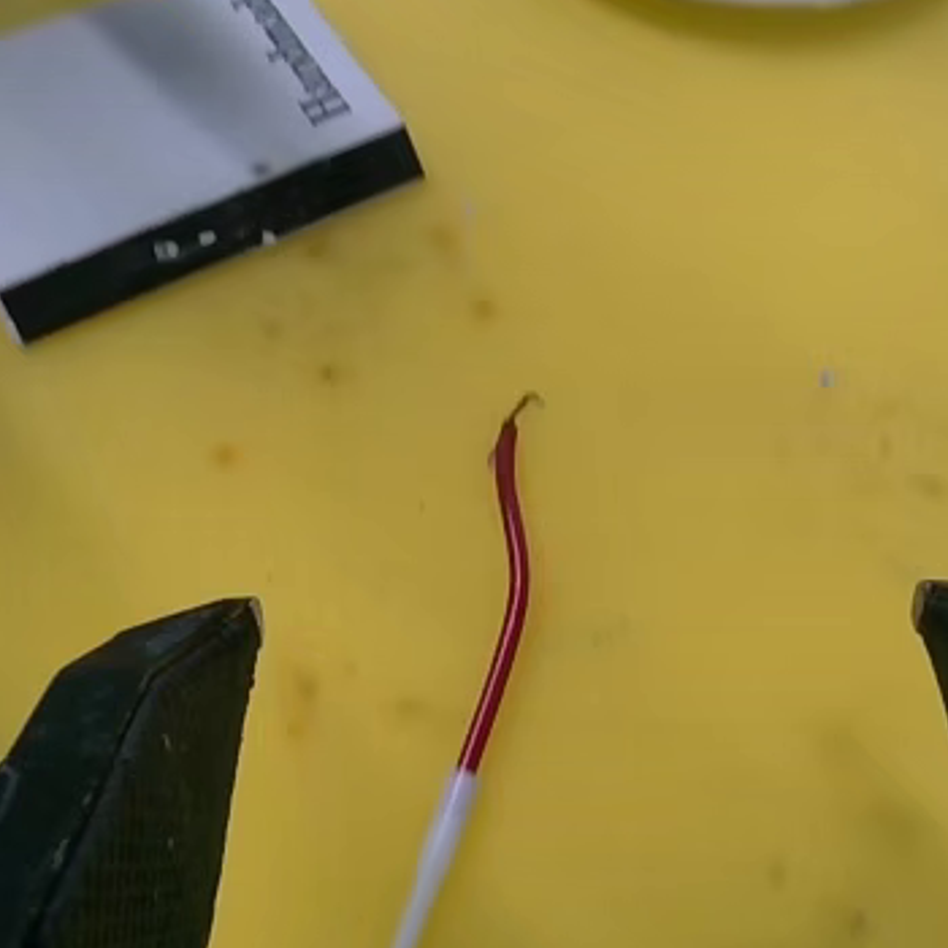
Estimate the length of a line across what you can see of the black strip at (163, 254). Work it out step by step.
True span ≈ 8.4 cm
Edge pixels: (13, 317), (413, 152)
Span in pixels = √((413 - 13)² + (317 - 152)²) = 433 px
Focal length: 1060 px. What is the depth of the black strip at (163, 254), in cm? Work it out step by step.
Depth = focal length × true span / span in pixels = 1060 × 8.4 / 433 = 20.6 cm
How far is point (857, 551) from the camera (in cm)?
17.7
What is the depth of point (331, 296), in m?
0.202
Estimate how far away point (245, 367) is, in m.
0.194
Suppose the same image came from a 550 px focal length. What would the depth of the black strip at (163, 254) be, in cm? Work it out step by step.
Depth = focal length × true span / span in pixels = 550 × 8.4 / 433 = 10.7 cm
